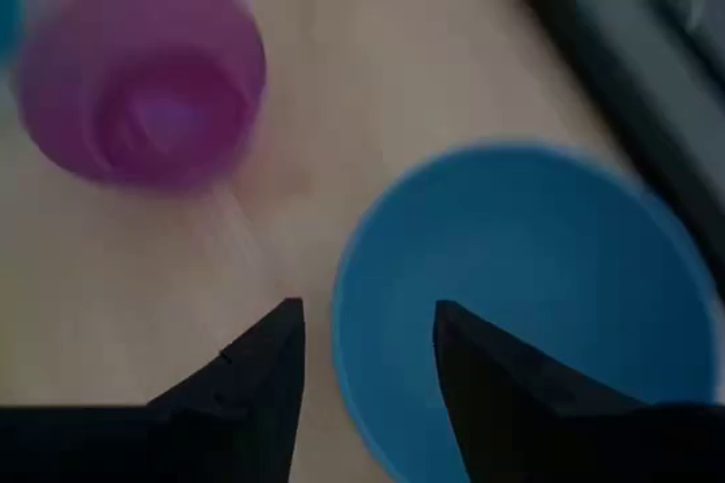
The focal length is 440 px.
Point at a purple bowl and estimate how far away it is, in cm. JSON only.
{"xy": [144, 69], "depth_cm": 24.3}
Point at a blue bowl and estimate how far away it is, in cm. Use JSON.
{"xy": [508, 232], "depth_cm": 22.6}
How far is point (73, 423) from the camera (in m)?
0.04
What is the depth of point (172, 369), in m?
0.22
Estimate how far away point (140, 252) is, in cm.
23.2
